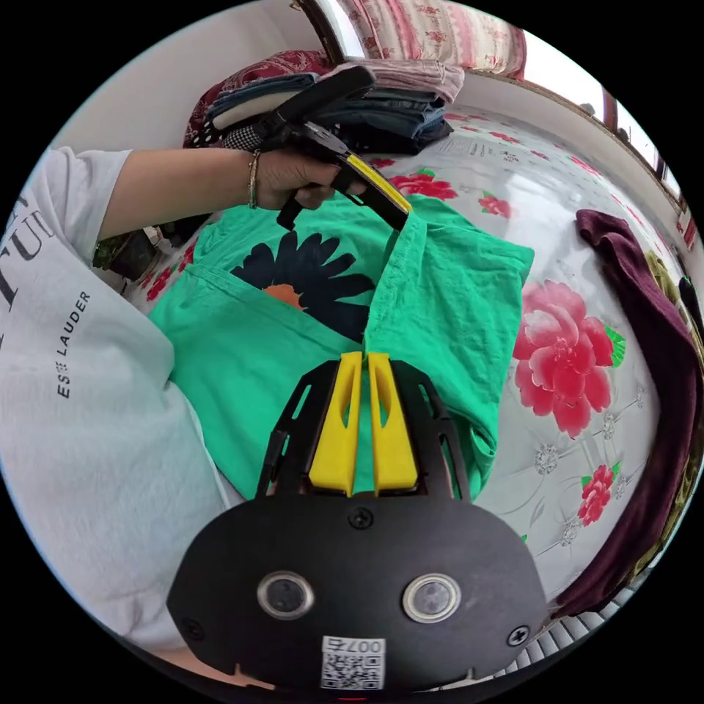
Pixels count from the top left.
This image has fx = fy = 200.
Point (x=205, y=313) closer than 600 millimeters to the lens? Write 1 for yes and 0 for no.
1
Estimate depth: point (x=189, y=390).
Its depth is about 12.1 inches.
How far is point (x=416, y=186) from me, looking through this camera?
Close to 15.6 inches.
